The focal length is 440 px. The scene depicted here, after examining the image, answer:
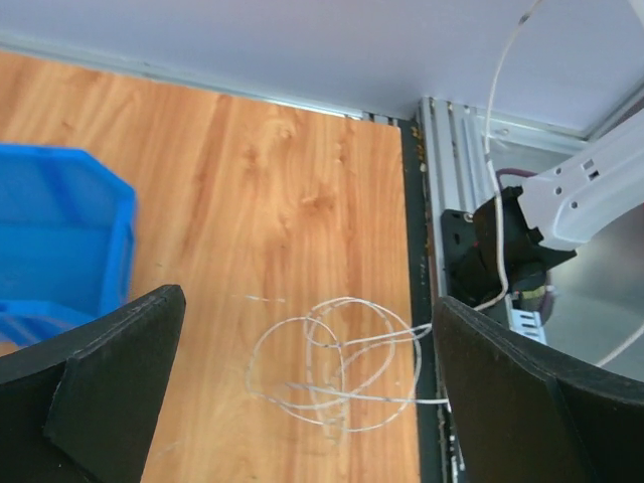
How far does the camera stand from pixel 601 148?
339 millimetres

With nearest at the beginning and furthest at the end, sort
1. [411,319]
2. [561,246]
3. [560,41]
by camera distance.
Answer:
1. [561,246]
2. [411,319]
3. [560,41]

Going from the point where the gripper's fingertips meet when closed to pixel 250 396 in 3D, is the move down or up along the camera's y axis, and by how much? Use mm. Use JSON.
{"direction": "down", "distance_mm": 128}

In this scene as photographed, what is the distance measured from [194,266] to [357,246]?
0.190 metres

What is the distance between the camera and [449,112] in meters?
0.688

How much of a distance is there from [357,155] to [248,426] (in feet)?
1.205

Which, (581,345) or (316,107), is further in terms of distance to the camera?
(316,107)

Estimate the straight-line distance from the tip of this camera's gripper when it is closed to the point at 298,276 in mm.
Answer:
336

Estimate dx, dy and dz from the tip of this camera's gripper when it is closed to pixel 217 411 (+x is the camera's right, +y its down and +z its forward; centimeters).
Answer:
(-9.2, 13.7, 24.8)

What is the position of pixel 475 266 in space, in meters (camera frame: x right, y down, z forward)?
(0.166, 0.027, 0.475)

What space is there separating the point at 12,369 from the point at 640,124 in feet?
1.272

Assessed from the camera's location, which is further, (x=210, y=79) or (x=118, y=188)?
(x=210, y=79)

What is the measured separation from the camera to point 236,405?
1.326 ft

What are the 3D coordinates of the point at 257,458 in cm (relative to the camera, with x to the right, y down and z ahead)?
(-5.9, 19.5, 38.5)

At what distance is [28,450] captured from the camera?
0.067 metres

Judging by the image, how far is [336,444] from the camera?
40.7 centimetres

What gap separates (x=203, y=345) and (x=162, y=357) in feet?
1.021

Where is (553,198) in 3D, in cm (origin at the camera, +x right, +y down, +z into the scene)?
(19.4, -3.6, 36.9)

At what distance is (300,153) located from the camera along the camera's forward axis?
0.573 m

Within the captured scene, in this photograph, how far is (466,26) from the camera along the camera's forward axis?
0.591 metres

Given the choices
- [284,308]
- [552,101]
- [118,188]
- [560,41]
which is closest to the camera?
[118,188]

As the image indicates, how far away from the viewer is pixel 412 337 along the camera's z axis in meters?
0.479

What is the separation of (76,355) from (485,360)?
3.51 inches

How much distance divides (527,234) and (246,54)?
47.0 cm

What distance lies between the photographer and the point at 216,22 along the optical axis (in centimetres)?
59.5

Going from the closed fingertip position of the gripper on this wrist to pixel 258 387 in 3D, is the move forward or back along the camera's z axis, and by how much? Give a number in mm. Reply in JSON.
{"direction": "forward", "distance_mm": 267}

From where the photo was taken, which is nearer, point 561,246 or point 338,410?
point 561,246
